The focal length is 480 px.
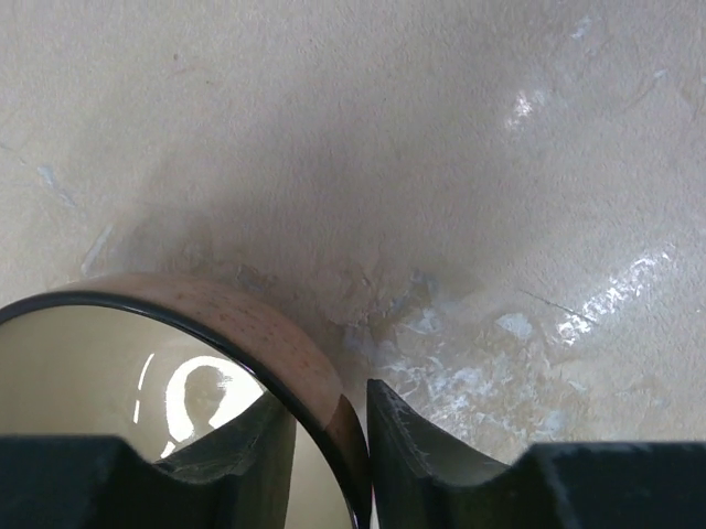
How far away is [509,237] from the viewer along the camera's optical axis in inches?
6.02

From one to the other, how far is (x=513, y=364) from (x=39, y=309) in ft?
0.472

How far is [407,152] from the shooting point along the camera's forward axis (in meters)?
0.151

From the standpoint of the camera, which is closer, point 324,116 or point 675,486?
point 675,486

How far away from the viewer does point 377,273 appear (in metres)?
0.164

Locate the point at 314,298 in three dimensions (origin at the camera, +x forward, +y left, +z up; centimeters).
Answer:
(17.1, 1.4, -1.2)

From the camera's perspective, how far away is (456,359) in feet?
0.553

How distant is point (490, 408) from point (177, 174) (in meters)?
0.139

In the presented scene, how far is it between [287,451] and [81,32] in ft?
0.497

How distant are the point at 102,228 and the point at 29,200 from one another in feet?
0.106

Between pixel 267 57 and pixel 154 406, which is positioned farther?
pixel 154 406

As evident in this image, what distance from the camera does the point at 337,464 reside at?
110 mm

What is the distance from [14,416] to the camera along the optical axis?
146 mm

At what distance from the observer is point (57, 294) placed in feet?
0.367

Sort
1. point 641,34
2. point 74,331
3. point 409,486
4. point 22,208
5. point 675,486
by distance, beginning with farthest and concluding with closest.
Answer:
point 22,208
point 74,331
point 641,34
point 409,486
point 675,486

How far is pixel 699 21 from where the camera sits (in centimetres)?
12.8

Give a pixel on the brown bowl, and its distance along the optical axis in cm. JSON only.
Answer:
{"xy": [235, 320], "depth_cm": 11.8}

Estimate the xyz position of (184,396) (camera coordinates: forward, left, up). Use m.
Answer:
(0.185, 0.066, -0.052)
